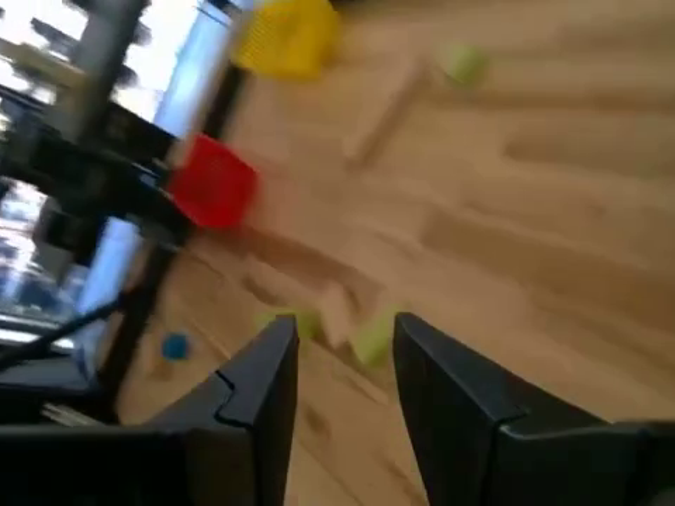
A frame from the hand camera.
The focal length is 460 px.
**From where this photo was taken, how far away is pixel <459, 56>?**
450 millimeters

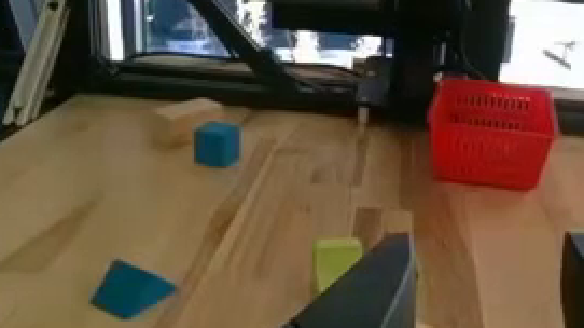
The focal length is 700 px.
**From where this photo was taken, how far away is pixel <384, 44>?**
833 millimeters

